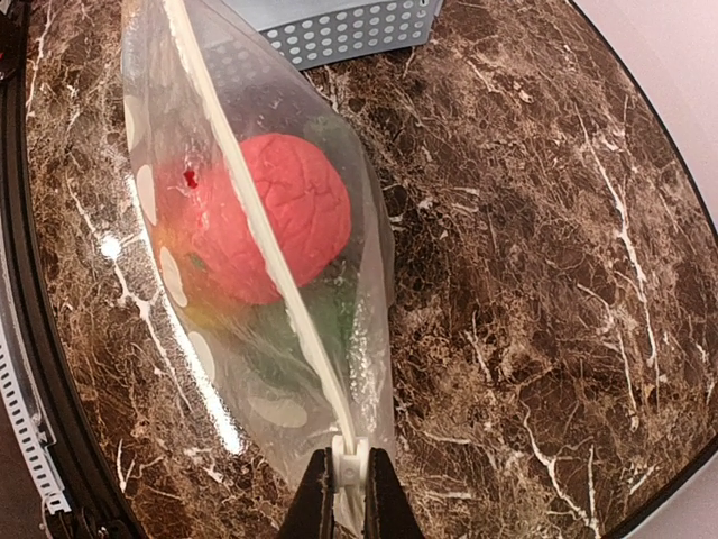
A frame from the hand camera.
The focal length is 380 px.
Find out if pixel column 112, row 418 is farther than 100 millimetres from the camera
yes
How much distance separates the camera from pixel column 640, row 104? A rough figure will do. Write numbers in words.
three hundred thirty-three millimetres
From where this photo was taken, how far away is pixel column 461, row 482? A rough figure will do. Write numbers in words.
two hundred eighty-seven millimetres
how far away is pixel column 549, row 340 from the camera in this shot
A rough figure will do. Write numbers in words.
three hundred two millimetres
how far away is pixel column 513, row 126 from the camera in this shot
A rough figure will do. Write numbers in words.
three hundred twenty-nine millimetres
